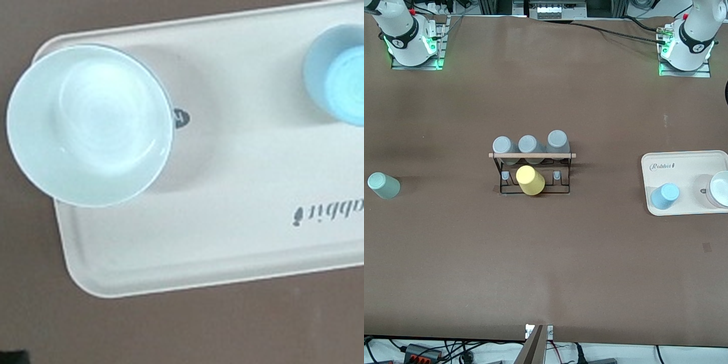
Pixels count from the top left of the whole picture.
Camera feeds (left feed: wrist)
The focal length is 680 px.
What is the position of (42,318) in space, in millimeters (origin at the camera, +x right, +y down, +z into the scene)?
(-116, 113, 612)

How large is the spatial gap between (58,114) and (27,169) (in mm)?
49

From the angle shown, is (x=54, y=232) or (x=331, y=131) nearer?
(x=331, y=131)

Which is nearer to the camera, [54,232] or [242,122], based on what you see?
[242,122]

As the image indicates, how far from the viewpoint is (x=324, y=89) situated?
1.370 feet

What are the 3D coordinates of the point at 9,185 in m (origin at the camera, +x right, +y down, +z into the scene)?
(-0.139, 0.001, 0.581)

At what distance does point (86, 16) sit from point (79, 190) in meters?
0.136

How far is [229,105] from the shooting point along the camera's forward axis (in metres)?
0.541

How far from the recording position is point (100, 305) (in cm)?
60.3

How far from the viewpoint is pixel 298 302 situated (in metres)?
0.583

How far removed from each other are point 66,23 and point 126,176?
130 millimetres

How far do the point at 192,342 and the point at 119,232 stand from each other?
0.381 feet

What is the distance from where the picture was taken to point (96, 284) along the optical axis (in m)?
0.596

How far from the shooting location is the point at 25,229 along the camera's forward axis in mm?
591

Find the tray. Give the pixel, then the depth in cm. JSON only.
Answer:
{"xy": [220, 220], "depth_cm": 56.8}

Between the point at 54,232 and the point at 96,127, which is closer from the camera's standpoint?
the point at 96,127

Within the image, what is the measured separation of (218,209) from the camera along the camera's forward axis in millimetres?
566

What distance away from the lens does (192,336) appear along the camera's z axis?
603 millimetres
